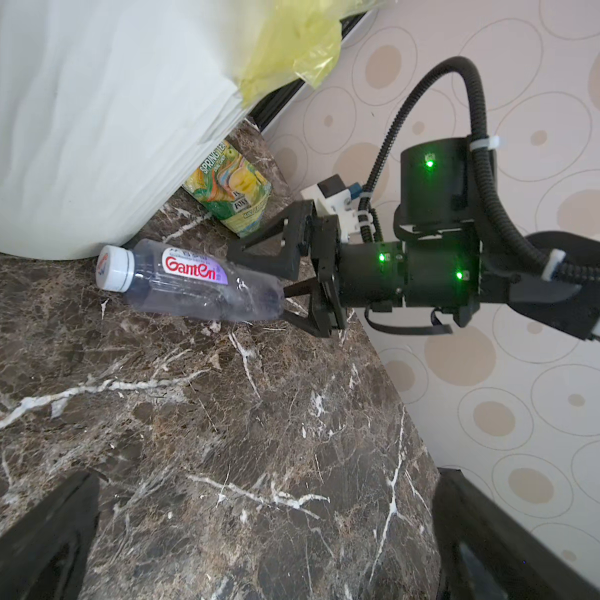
Looking down the gripper's axis, the fingertips are behind the bottle seen at (169, 280) by 179 millimetres.
Measured against the claw, the bottle seen at (169, 280) lies left.
Distance from the claw tips to the green-yellow snack packet seen at (226, 184) is estimated at 373 millimetres.
In the eye-in-hand camera, the up/down gap between the gripper's aim and the white ribbed bin seen at (29, 119) is 88 millimetres up.
Horizontally, the white ribbed bin seen at (29, 119) is offset from the gripper to the left.
Moving straight along its axis, the tool tip reaches the level of the white ribbed bin seen at (29, 119) after 111 millimetres.
